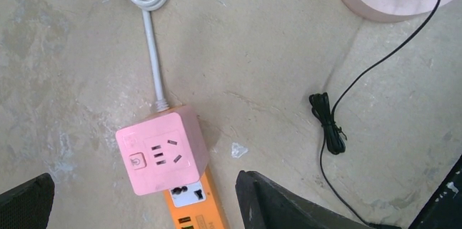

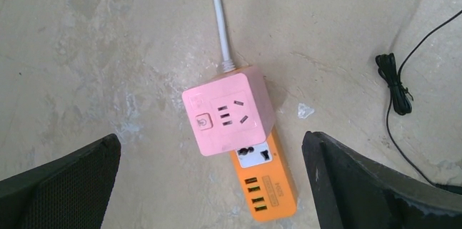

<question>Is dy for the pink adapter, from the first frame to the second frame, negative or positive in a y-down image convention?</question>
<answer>negative</answer>
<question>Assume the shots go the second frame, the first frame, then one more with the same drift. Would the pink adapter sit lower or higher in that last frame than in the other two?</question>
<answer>lower</answer>
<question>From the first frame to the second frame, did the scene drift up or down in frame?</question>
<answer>up</answer>
